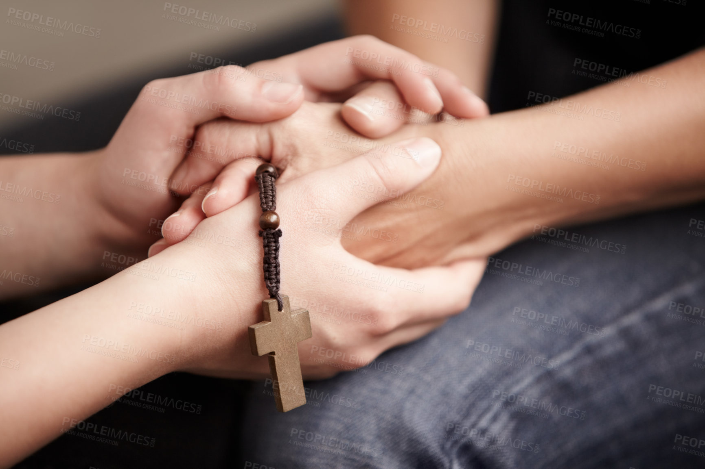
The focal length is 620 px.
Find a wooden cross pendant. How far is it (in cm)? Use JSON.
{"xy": [282, 350], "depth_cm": 24.8}
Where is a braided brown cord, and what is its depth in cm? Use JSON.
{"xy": [270, 237], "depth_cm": 25.4}
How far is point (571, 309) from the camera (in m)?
0.310
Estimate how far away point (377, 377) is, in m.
0.294
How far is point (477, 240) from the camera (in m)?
0.313
